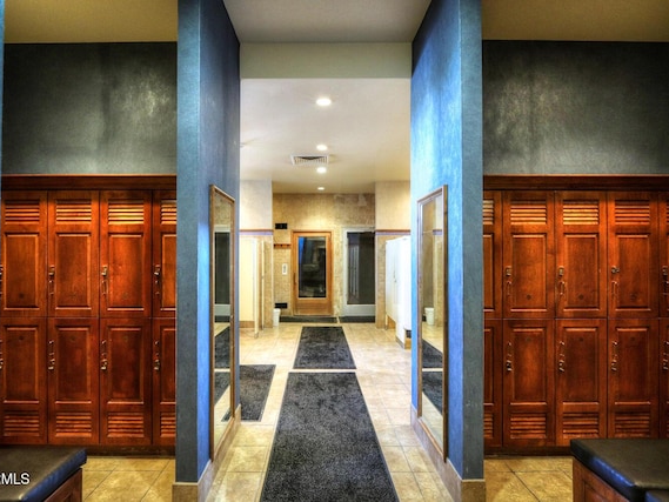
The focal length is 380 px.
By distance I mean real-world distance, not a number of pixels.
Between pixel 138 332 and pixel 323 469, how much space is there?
5.79ft

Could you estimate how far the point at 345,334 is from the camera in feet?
25.4

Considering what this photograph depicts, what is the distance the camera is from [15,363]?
2877 millimetres

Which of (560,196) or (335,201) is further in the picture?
(335,201)

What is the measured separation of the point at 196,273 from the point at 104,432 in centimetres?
176

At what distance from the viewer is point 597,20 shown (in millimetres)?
2886

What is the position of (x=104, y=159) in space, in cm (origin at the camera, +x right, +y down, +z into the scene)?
(-184, -73, 296)

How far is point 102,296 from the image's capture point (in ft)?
9.60

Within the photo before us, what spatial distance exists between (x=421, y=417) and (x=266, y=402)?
1676 millimetres

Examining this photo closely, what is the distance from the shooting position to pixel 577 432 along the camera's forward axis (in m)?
3.07

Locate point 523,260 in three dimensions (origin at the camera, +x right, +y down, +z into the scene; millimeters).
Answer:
(1501, 75, 3078)

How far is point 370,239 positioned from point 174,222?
744cm

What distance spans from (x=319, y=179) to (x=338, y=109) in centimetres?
382

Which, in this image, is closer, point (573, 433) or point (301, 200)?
point (573, 433)

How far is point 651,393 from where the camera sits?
311 cm

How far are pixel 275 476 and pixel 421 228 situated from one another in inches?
85.7

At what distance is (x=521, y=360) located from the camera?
3055 millimetres

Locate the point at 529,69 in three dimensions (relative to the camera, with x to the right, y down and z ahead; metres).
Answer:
(1.55, -1.44, 3.09)

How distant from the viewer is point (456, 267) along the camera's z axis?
2.41 metres

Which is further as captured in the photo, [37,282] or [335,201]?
[335,201]

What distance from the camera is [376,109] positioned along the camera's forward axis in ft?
13.7

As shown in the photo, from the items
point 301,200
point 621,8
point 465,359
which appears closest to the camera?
point 465,359

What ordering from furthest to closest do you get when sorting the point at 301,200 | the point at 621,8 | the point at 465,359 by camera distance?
the point at 301,200 > the point at 621,8 > the point at 465,359
